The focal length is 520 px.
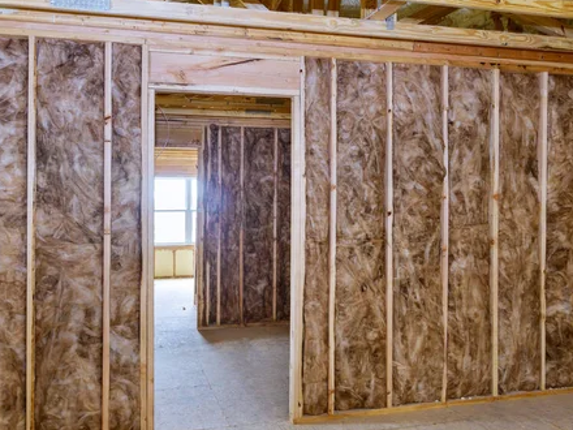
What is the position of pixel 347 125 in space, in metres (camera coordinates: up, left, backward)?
(0.66, -0.45, -3.84)

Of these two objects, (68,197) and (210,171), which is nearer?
(68,197)

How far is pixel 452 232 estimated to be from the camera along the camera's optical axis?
4.00 metres

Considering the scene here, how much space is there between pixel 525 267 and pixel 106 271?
3.18m

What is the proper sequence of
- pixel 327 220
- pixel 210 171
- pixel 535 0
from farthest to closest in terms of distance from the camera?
pixel 210 171
pixel 327 220
pixel 535 0

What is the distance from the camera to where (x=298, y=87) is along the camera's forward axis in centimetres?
377

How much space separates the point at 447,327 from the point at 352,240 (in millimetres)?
1029

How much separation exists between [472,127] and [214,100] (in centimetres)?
325

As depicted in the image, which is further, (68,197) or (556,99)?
(556,99)

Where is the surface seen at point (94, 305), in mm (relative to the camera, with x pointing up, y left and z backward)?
(-594, 1255, -3475)

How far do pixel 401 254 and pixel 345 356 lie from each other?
87 centimetres

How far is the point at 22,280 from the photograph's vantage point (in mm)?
3367

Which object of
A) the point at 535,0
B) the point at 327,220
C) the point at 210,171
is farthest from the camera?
the point at 210,171

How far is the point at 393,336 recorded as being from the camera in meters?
3.90

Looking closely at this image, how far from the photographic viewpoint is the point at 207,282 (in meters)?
6.91

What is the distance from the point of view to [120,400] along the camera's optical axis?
3.48 metres

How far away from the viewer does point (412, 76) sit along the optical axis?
391 cm

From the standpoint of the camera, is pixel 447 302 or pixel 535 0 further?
pixel 447 302

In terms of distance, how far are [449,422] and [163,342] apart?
11.6 ft

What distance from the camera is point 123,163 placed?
3.52m

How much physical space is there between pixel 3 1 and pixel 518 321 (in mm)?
4220

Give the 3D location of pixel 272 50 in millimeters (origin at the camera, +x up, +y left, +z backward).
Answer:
(1169, 94, -3731)

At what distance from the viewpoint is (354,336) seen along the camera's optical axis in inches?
151
